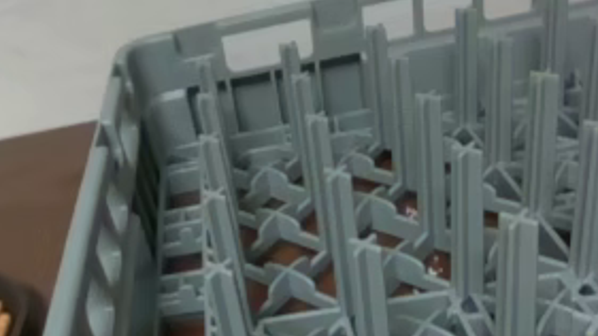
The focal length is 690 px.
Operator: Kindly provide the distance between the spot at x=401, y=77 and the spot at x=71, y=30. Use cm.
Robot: 27.9 centimetres
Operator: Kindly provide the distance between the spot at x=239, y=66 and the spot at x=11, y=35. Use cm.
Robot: 21.4 centimetres
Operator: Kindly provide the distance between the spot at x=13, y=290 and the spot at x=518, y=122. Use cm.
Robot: 32.2 centimetres
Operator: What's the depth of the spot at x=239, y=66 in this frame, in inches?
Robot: 19.3 inches
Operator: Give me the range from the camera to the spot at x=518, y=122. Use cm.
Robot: 44.5 centimetres
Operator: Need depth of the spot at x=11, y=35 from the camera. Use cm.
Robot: 55.6 centimetres
